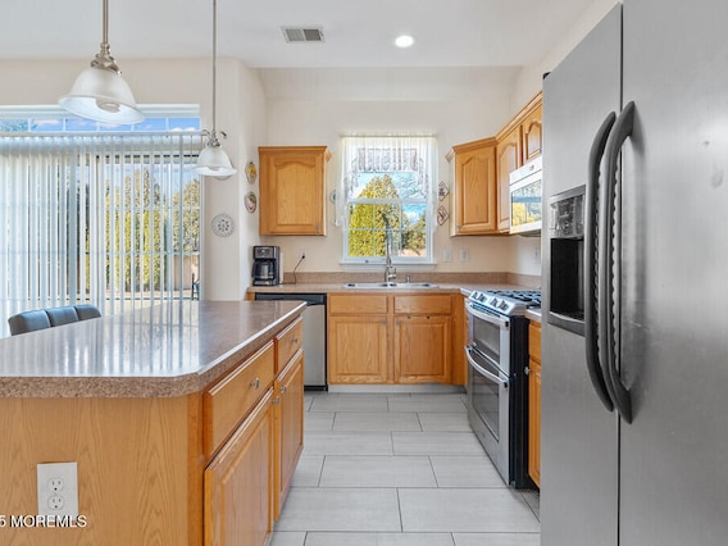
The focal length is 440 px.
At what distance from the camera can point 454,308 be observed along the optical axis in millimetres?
3743

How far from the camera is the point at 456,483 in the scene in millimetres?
2239

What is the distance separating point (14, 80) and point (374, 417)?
12.7 feet

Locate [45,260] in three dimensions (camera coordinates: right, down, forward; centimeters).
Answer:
(-248, -10, 347)

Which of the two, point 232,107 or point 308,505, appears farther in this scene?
point 232,107

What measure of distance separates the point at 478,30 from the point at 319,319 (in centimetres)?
247

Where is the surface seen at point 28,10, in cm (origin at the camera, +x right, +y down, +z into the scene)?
(-213, -167, 284)

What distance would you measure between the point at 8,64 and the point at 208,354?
154 inches

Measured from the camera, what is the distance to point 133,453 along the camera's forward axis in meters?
0.91

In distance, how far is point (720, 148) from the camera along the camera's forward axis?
0.66 metres

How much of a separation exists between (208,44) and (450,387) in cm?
331

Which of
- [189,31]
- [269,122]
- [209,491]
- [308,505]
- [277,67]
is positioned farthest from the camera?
[269,122]

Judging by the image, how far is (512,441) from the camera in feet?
7.13

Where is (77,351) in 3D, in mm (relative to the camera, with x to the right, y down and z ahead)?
(-716, 197, 1114)

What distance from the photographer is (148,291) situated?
3477mm

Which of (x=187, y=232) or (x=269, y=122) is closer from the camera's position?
(x=187, y=232)

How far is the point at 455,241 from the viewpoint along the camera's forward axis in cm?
442

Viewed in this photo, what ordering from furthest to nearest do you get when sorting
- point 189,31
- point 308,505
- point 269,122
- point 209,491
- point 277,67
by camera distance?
point 269,122 → point 277,67 → point 189,31 → point 308,505 → point 209,491

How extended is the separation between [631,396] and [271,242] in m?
3.79

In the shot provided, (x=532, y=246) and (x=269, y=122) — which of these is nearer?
(x=532, y=246)

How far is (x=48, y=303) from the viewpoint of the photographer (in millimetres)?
3482

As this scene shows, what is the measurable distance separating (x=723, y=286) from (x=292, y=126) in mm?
4211

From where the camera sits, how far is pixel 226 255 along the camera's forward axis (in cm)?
347
